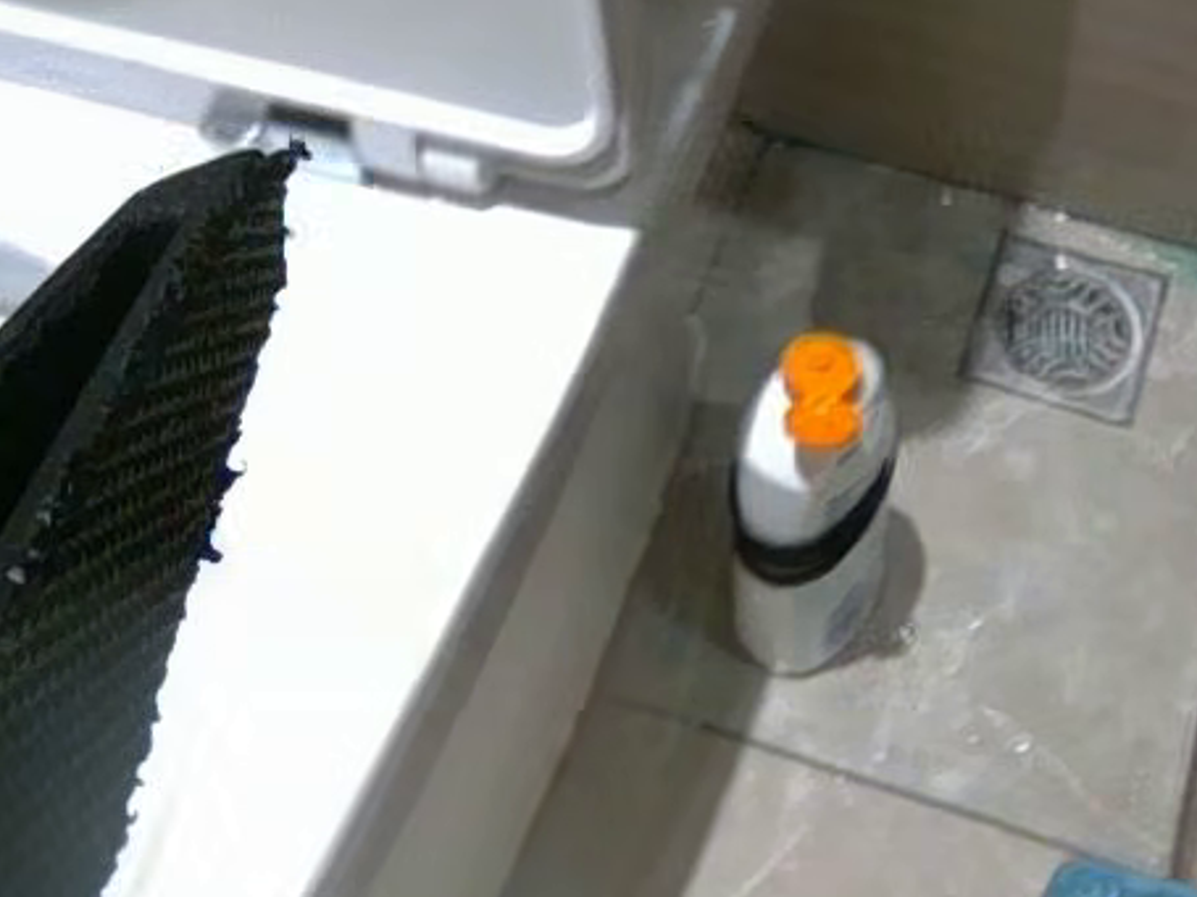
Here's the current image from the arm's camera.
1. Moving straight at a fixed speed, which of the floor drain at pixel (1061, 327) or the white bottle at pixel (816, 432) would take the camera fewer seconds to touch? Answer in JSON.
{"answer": "the white bottle"}
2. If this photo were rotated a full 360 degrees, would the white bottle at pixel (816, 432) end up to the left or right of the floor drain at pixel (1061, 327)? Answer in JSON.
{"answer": "left"}
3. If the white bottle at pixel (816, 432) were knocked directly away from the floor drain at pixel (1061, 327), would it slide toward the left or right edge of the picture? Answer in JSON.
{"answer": "left"}
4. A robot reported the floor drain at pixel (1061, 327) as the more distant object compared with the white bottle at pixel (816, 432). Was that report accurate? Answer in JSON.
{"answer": "yes"}
